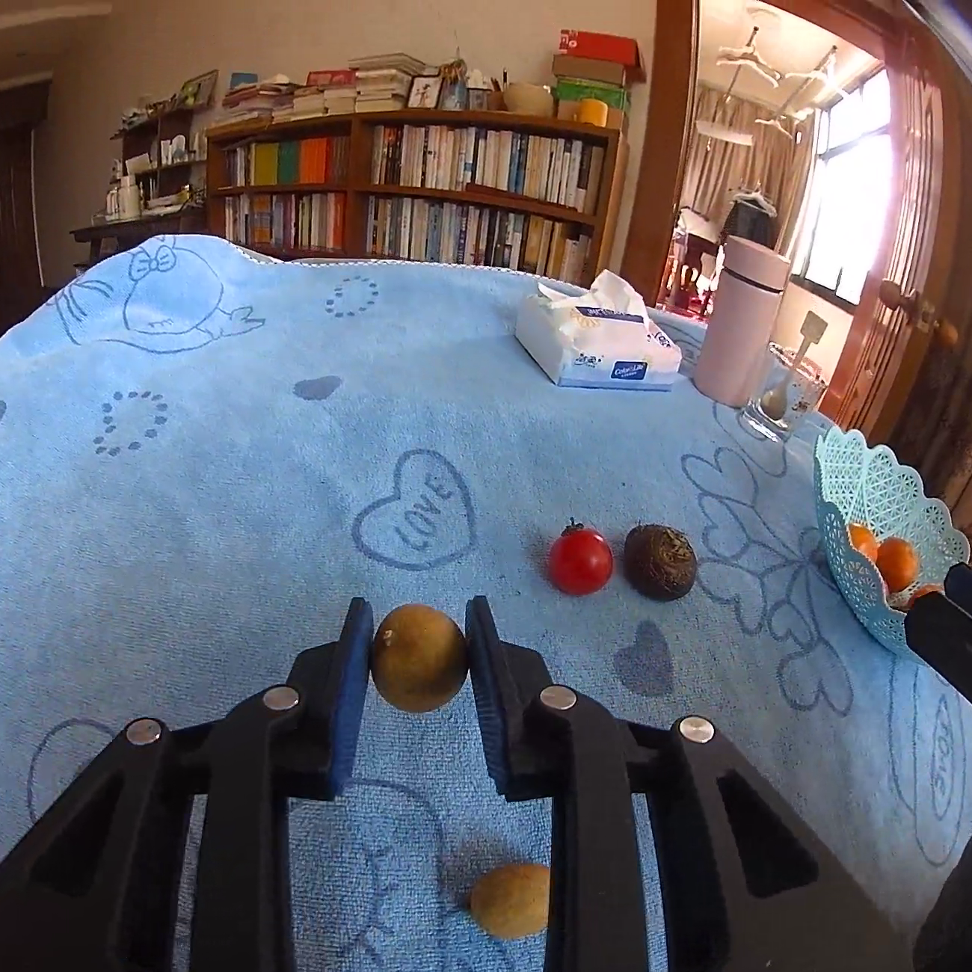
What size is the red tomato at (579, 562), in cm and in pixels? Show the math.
Real size ≈ 3.0 cm
Edge pixels: (557, 589), (602, 536)
Size in the image = √((602 - 557)² + (589 - 536)²) = 70 px
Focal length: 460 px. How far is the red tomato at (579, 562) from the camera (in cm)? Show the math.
Distance from the camera = focal length × real size / size in the image = 460 × 3.0 / 70 = 19.7 cm
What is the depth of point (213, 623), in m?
0.164
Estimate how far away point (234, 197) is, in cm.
155.7
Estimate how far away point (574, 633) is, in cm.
17.8
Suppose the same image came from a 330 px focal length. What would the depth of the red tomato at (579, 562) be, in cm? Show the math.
Distance from the camera = focal length × real size / size in the image = 330 × 3.0 / 70 = 14.1 cm
